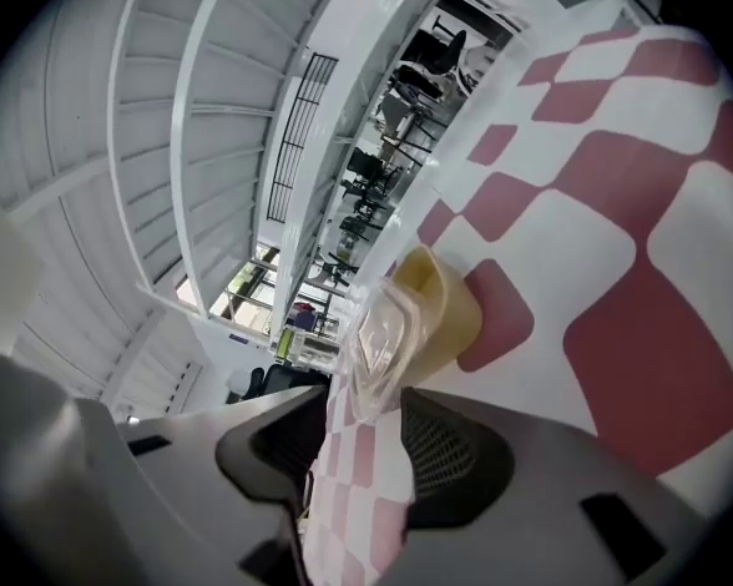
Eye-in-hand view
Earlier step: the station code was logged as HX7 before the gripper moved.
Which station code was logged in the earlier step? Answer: HX7
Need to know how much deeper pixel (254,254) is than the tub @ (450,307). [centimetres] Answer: 111.7 centimeters
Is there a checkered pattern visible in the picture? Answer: Yes, a checkered pattern is visible.
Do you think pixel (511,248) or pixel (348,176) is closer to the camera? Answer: pixel (511,248)
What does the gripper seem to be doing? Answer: It seems to be reaching to pick up or move a clear plastic item next to a yellow container.
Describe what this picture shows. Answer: A gripper with two dark-tipped fingers is near a clear plastic item and a yellow container on a red-and-white checkered surface, with chairs in a large white room behind.
